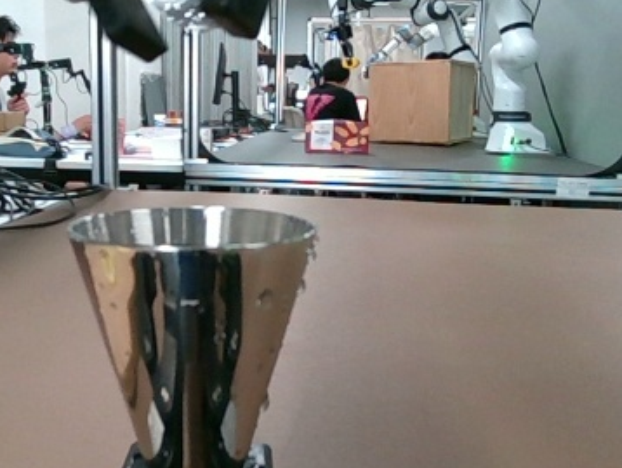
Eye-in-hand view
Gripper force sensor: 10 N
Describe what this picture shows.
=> A shiny metal cup stands close to the camera over a brown tabletop, with people, robot arms, cables and boxes in a lab-like room behind it.
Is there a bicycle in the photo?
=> No, there isn't.
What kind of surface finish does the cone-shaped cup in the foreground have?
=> It has a shiny, mirror-like metallic finish with droplets on it.
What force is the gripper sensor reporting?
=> The gripper force sensor is reporting 10 N.
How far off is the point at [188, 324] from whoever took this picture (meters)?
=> 0.105 meters.
